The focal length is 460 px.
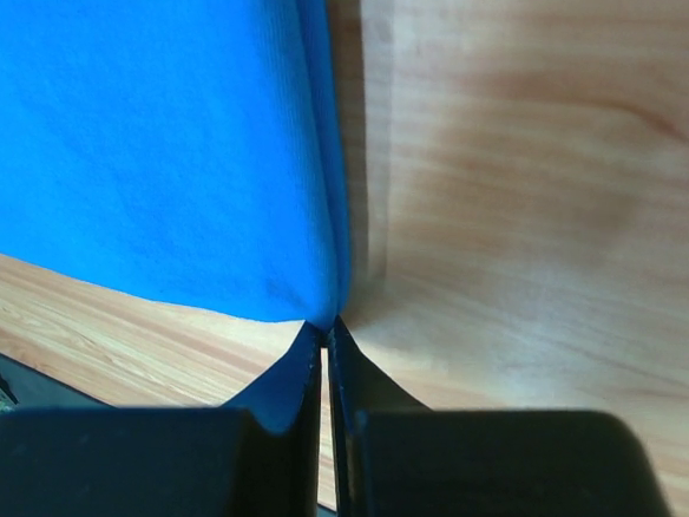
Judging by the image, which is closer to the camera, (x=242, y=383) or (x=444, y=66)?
(x=444, y=66)

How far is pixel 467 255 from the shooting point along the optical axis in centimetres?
11.1

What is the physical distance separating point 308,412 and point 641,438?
0.339 feet

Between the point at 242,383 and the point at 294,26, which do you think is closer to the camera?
the point at 294,26

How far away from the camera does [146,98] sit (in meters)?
0.109

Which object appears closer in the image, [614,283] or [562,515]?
[562,515]

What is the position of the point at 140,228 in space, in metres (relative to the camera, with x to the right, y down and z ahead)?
(-0.065, -0.010, 0.143)

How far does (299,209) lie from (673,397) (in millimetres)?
102

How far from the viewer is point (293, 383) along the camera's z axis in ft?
0.294

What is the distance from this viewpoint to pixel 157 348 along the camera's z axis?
0.221 m

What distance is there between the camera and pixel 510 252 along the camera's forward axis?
0.105 m

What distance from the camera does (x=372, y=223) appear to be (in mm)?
117

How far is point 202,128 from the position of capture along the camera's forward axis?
108mm

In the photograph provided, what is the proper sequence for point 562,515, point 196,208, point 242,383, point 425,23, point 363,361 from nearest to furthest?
point 562,515 < point 425,23 < point 363,361 < point 196,208 < point 242,383

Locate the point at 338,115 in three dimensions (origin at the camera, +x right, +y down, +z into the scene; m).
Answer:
(-0.001, -0.031, 0.098)

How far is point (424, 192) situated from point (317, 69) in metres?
0.035

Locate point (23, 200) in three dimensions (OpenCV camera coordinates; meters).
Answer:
(-0.116, -0.021, 0.160)

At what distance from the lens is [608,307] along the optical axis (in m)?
0.104

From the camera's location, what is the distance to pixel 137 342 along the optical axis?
227 millimetres

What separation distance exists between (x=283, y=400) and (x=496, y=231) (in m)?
0.059

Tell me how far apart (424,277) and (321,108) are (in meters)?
0.051

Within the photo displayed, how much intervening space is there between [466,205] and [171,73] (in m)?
0.072

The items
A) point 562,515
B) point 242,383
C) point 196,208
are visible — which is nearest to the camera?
point 562,515
